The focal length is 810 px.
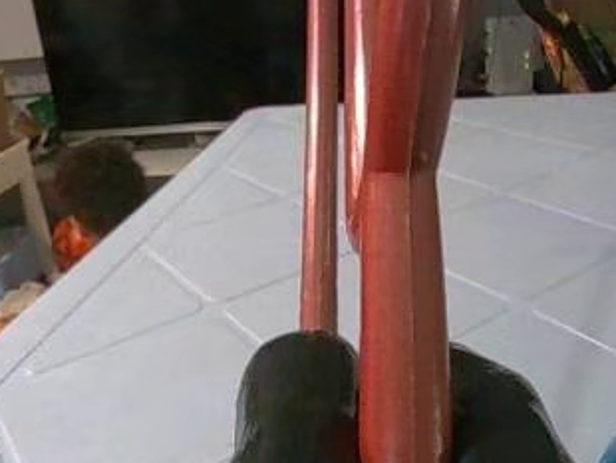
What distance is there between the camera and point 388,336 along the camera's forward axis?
0.072 m

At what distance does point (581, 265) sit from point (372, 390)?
0.370 m

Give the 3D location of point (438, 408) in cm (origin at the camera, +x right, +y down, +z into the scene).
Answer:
(1.1, 1.5, 6.8)

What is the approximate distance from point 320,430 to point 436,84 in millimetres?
36

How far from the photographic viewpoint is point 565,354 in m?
0.328

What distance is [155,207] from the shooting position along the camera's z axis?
22.00 inches

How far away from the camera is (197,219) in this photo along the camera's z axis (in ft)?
1.736

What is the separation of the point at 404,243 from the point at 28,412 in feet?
0.900

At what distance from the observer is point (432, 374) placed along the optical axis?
0.229 ft

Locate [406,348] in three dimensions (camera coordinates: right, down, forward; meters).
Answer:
(0.009, 0.010, 0.071)

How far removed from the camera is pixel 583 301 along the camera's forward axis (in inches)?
14.80

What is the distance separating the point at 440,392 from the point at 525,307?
0.317m

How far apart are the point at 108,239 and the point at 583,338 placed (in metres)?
0.292

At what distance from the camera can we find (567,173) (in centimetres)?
56.5

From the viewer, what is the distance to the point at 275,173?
62.2 centimetres

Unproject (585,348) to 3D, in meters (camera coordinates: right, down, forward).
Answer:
(0.116, 0.049, 0.332)

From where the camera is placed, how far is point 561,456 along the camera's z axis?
66 mm
